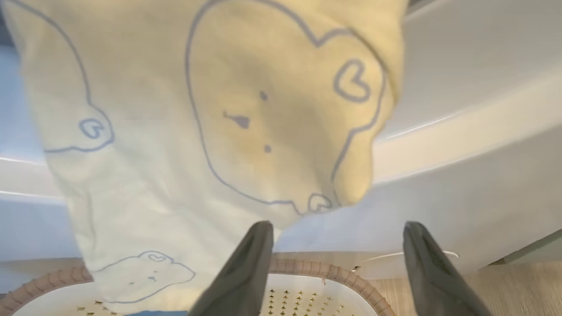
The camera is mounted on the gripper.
> Please tell me the depth of point (x=119, y=246) as seen from the camera. (in cm)
20.1
> I want the one farther from the camera, point (x=95, y=83) or point (x=349, y=60).
point (x=95, y=83)
> is the camera less than 50 centimeters away from point (x=346, y=239)
Yes or no?
Yes
> closest to cam between point (x=230, y=206) and point (x=98, y=25)?
point (x=98, y=25)
> From point (x=516, y=205), how far is point (x=95, y=83)? (in cm)
22.9
> Depth reading at point (x=516, y=205)? (in cm)
19.2
